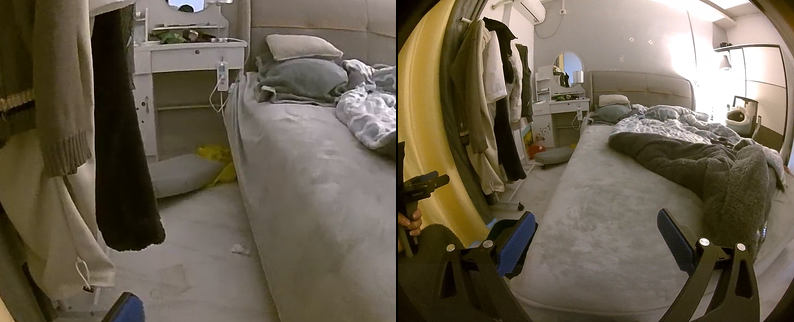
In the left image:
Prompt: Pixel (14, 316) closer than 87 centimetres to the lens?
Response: Yes.

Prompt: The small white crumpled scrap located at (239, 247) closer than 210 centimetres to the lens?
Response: Yes.

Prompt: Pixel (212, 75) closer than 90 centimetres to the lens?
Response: No.

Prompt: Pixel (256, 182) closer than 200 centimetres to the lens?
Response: Yes.

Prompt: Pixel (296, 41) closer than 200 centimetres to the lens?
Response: Yes.

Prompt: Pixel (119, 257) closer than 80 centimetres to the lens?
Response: No.

